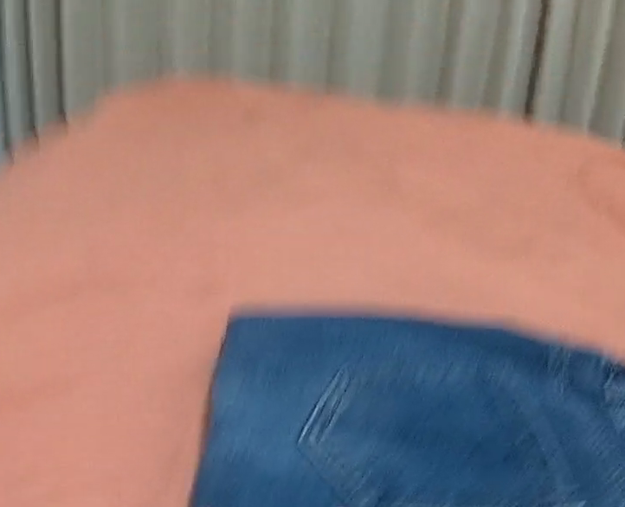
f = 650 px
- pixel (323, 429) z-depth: 306mm.
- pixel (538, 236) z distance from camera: 679mm.
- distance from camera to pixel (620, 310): 575mm.
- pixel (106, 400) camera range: 319mm.
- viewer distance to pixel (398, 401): 326mm.
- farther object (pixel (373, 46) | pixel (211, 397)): Pixel (373, 46).
